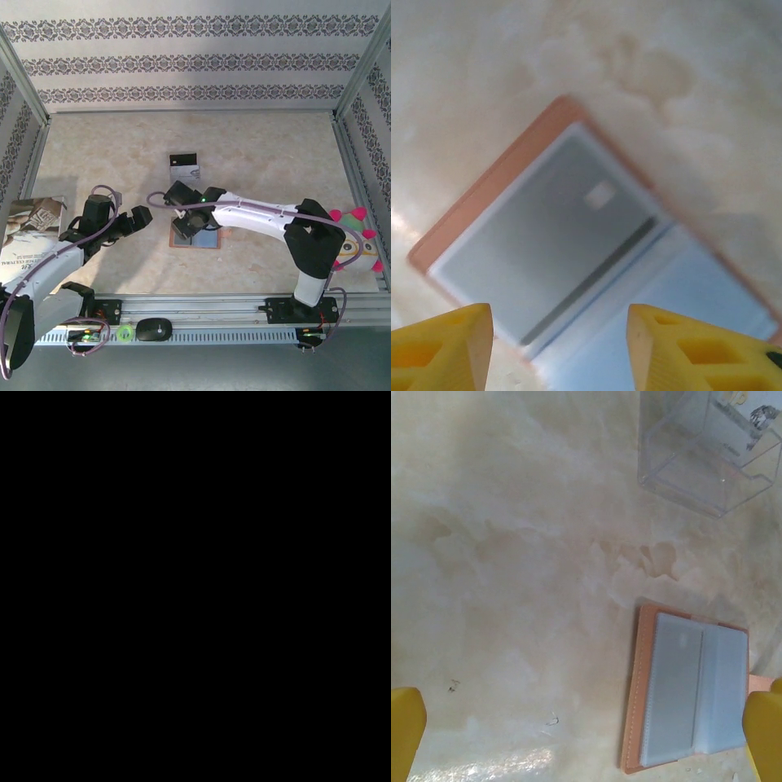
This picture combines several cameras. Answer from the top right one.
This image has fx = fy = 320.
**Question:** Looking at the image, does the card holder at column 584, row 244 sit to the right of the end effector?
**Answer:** Yes.

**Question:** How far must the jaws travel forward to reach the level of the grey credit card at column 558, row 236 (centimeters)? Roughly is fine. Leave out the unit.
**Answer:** 5

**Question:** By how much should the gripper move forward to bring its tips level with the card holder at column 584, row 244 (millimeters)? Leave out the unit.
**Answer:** 50

